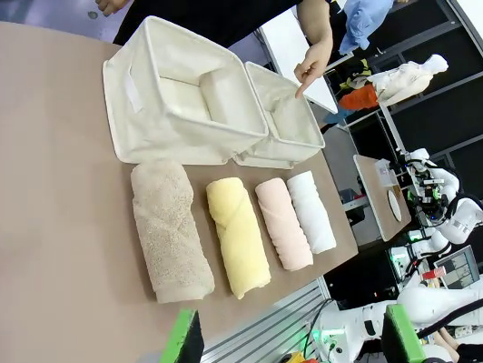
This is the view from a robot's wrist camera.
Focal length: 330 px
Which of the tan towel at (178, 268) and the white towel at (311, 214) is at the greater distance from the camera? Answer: The more distant is the white towel.
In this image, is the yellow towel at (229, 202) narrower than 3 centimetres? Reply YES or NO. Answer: NO
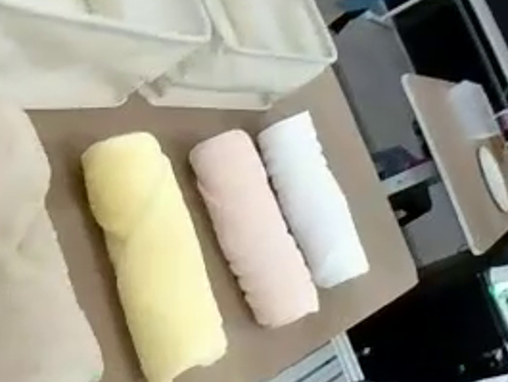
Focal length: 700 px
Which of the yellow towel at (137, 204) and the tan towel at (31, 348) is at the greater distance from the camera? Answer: The more distant is the yellow towel.
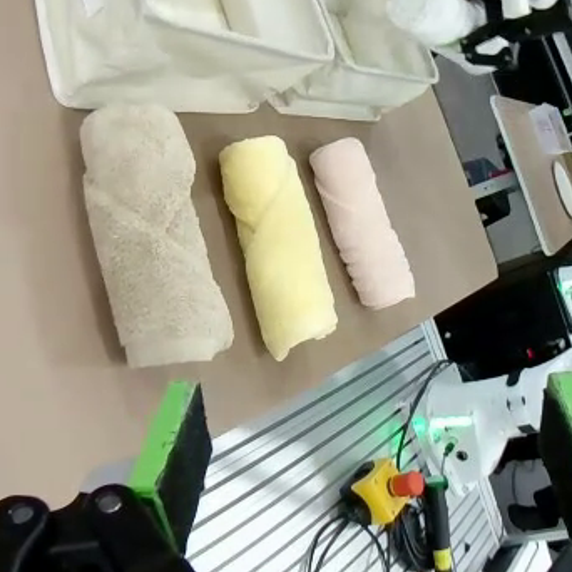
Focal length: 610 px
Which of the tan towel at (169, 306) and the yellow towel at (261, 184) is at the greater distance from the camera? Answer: The more distant is the yellow towel.
